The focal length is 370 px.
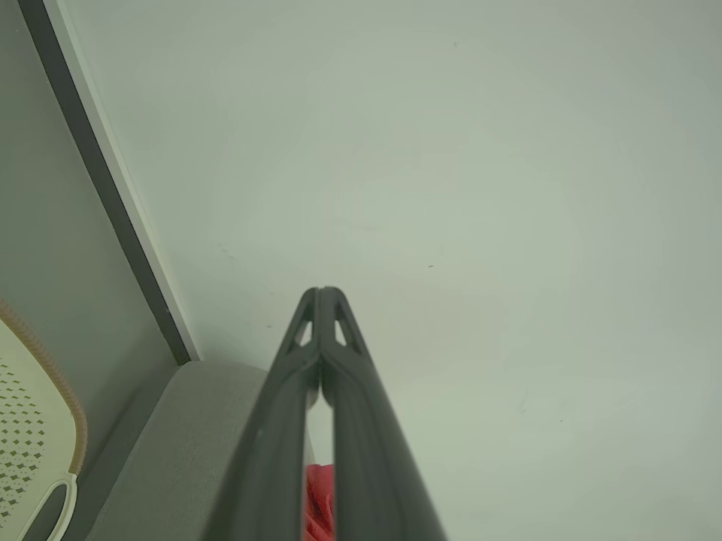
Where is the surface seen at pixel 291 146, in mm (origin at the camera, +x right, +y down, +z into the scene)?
(-110, -199, 579)

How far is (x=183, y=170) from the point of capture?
0.582 m

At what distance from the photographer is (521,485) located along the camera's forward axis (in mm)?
945

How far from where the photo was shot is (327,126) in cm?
56.8

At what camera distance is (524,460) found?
0.899m

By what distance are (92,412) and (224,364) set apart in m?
0.285

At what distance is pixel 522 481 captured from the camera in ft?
3.073

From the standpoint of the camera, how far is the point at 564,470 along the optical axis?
3.071 ft

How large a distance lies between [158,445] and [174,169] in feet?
1.530

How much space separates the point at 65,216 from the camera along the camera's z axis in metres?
0.549

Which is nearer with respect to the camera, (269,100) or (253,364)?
(269,100)

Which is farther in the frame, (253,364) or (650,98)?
(253,364)

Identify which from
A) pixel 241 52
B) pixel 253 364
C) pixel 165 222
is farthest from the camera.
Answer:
pixel 253 364

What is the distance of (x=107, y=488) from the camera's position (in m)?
0.501

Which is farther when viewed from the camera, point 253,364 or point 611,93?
point 253,364

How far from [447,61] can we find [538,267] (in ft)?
1.220

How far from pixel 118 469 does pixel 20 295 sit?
317mm

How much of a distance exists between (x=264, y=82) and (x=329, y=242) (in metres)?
0.279

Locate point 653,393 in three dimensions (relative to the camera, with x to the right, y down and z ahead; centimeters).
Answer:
(61.9, 26.1, 80.1)

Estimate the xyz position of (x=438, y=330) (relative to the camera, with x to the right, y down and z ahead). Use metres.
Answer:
(0.153, 0.117, 0.726)

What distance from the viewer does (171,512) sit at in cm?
46.8

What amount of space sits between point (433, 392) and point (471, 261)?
0.989 feet

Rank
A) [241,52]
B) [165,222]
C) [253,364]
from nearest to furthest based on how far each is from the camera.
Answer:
[241,52]
[165,222]
[253,364]
